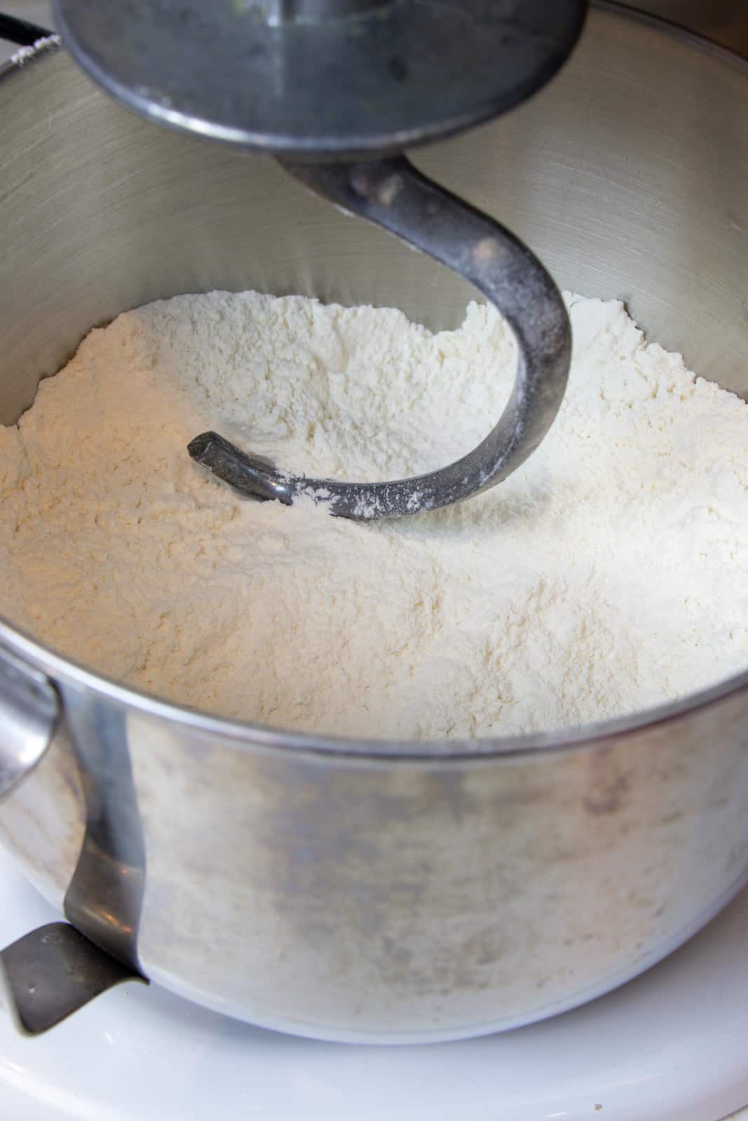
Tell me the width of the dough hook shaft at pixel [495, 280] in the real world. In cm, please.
To fit around the dough hook shaft at pixel [495, 280], the fingers should spread 9.3 centimetres.
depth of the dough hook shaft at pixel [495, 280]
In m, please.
The dough hook shaft at pixel [495, 280] lies at roughly 0.464 metres from the camera.
